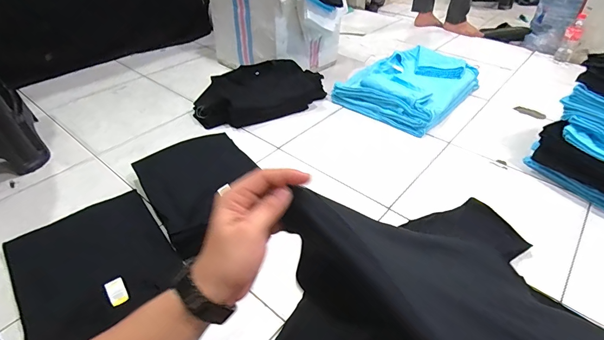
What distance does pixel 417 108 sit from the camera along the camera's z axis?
3.978 ft

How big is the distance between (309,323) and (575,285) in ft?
2.024

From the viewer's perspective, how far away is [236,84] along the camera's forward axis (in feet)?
4.334

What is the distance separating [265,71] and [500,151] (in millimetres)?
892

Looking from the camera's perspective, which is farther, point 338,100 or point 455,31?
point 455,31

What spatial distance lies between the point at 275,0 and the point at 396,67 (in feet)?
1.902

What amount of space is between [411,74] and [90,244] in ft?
4.353

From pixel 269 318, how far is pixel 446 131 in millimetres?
936

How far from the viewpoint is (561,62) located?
1.947m

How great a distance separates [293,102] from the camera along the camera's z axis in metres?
1.382

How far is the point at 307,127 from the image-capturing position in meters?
1.291

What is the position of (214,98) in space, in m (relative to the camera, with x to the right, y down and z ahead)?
(-0.321, -0.263, 1.283)

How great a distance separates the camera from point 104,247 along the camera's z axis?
81.7 centimetres

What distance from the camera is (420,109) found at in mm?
1208

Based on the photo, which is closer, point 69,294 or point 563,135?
point 69,294

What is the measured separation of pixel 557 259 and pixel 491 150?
461mm

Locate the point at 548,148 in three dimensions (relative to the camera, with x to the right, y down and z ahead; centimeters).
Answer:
(72.6, -6.5, 102.5)

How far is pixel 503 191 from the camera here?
987 millimetres

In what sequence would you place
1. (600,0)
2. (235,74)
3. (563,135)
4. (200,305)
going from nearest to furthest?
(200,305), (563,135), (235,74), (600,0)

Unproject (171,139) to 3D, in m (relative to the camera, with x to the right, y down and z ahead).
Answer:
(-0.448, -0.103, 1.192)

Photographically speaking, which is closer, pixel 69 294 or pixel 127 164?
pixel 69 294

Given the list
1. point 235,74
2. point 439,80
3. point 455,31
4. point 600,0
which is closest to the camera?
point 235,74

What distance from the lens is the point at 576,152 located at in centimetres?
97.3
